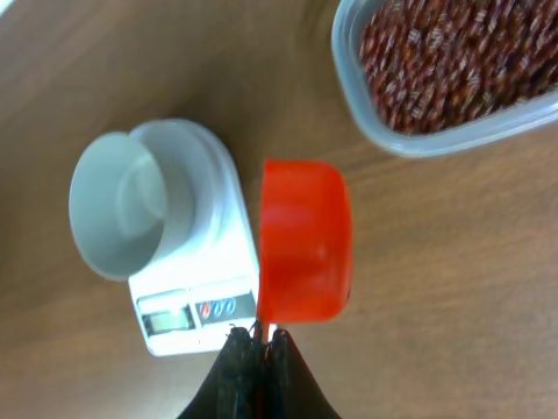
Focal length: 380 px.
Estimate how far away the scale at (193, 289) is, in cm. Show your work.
Physical span ≈ 21.8 cm
Edge pixels: (193, 122), (193, 352)
Span in pixels = 352 - 122 = 230 px
Depth = focal length × physical span / span in pixels = 380 × 21.8 / 230 = 36.0 cm
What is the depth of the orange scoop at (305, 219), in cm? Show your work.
Physical span ≈ 4.3 cm
Edge pixels: (304, 321), (307, 161)
Span in pixels = √((307 - 304)² + (321 - 161)²) = 160 px
Depth = focal length × physical span / span in pixels = 380 × 4.3 / 160 = 10.2 cm
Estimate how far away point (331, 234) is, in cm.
9.5
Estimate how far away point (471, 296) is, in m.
0.261
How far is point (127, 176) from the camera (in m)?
0.362
